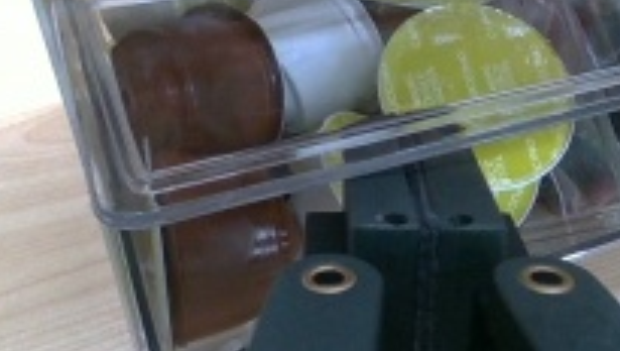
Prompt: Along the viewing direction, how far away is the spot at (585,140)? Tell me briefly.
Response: Close to 8.2 inches.

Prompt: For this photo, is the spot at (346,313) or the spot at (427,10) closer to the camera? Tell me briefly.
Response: Looks like the spot at (346,313).

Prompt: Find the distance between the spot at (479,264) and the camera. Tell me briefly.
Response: The camera is 3.4 inches from the spot at (479,264).

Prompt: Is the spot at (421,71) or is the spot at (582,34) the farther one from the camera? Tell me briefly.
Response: The spot at (582,34), I'd say.

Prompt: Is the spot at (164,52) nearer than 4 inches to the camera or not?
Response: no

